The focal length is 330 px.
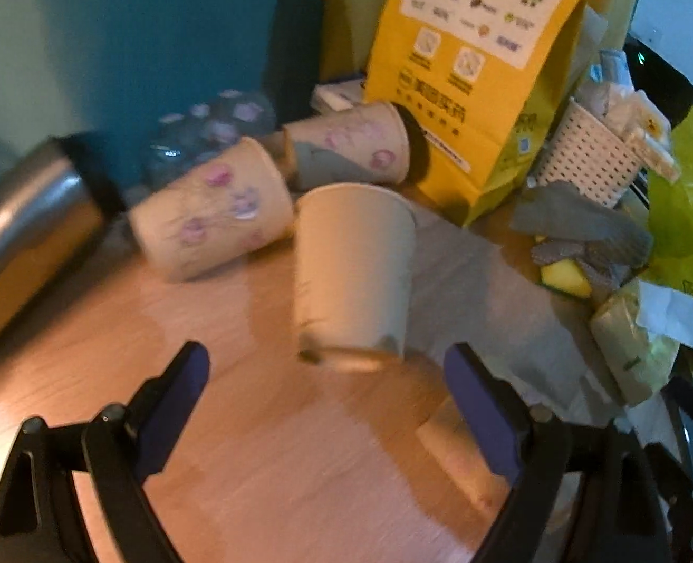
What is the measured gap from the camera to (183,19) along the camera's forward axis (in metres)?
0.155

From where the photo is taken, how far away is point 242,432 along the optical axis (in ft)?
0.494

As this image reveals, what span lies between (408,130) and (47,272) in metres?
0.290

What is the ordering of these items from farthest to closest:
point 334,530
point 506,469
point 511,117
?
1. point 511,117
2. point 334,530
3. point 506,469

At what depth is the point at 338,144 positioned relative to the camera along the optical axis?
214 mm

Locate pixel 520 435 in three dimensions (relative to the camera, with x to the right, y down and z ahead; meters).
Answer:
(0.045, 0.040, 0.068)

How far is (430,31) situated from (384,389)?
247mm

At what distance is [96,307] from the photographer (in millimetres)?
167

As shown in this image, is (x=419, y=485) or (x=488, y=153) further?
(x=488, y=153)

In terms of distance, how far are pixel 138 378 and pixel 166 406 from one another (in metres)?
0.100

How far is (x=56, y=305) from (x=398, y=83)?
0.314 meters

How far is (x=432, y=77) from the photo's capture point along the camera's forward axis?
199 millimetres

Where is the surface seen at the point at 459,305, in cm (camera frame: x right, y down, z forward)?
(7.9, 1.7, 21.6)

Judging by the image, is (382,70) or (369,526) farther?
(382,70)

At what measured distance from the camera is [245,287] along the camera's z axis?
198 millimetres

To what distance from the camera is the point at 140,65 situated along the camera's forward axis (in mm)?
157

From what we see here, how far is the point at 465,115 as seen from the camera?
0.194m

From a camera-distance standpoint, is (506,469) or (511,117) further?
(511,117)

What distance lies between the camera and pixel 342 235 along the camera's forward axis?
155 millimetres

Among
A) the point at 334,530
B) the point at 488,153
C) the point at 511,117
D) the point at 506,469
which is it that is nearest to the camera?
the point at 506,469

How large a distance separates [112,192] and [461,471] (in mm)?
255

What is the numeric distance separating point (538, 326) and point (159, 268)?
0.261m

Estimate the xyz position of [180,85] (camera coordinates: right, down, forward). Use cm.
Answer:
(-12.6, -15.0, 19.2)
